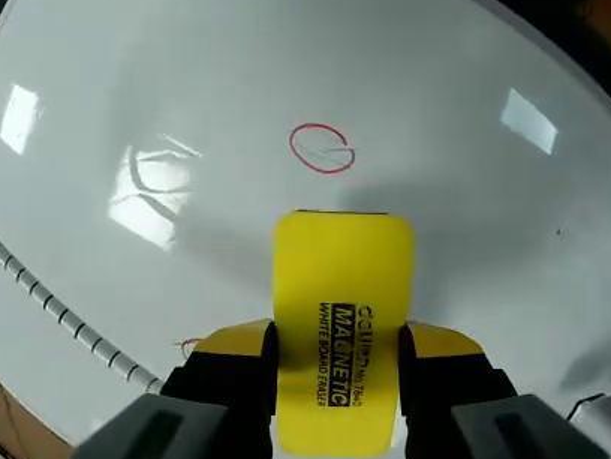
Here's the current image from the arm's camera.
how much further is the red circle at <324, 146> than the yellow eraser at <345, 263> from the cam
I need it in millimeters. 64 millimetres.
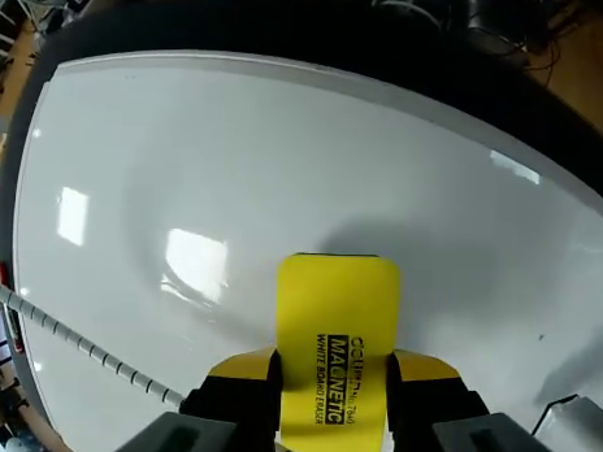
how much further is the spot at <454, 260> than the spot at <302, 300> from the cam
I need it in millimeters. 39 millimetres.
